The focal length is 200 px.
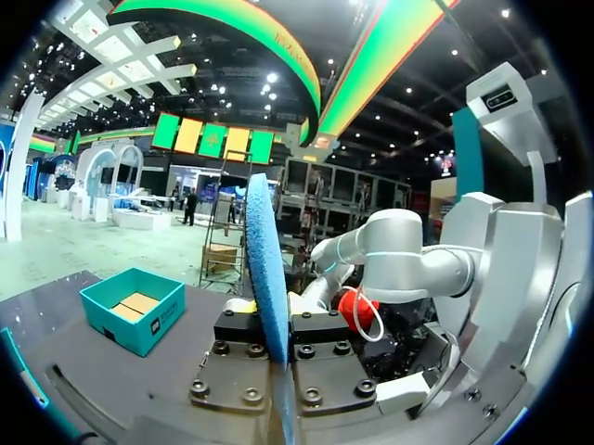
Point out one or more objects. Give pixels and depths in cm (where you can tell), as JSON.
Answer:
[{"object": "insole", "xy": [264, 259]}, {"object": "teal box", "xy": [132, 311], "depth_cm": 55.4}]

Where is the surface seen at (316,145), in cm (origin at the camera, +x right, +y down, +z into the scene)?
(97.2, -283.8, 683.4)

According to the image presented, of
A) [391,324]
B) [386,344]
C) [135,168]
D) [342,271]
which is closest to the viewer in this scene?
[342,271]

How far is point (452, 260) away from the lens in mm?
318

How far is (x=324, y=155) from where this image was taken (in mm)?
6933

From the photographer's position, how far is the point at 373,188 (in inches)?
92.05

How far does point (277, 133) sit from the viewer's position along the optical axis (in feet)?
22.574

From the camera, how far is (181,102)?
18.241 ft

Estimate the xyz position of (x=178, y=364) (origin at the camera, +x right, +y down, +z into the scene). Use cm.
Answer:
(-34.3, 43.9, 40.8)

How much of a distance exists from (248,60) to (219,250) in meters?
4.789

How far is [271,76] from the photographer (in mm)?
4405

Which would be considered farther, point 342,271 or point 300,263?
point 300,263

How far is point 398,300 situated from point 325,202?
2.047 meters

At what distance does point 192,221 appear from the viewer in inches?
237.36

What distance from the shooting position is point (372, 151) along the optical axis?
6.891m

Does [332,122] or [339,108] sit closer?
[339,108]

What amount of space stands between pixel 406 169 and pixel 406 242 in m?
8.127

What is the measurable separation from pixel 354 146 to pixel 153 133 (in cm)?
776.5
